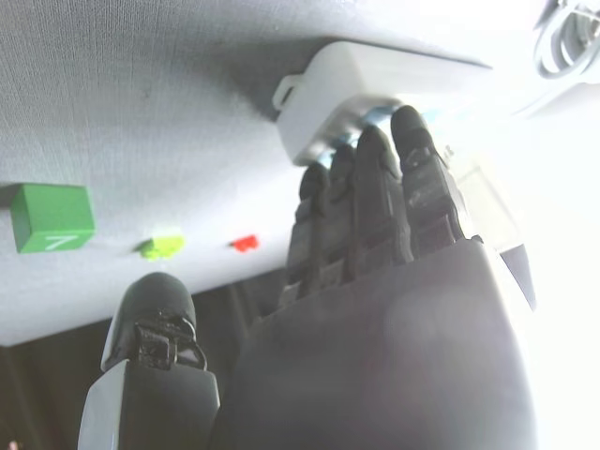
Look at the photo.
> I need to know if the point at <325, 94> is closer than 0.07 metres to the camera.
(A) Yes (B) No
(B)
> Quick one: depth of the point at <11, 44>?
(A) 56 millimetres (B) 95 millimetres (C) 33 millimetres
(B)
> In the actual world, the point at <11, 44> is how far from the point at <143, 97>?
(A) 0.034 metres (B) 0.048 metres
(B)
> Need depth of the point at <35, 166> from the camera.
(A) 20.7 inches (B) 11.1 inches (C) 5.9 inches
(C)
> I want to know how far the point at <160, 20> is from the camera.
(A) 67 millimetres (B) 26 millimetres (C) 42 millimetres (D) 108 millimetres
(D)
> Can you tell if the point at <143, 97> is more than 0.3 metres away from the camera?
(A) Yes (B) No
(B)
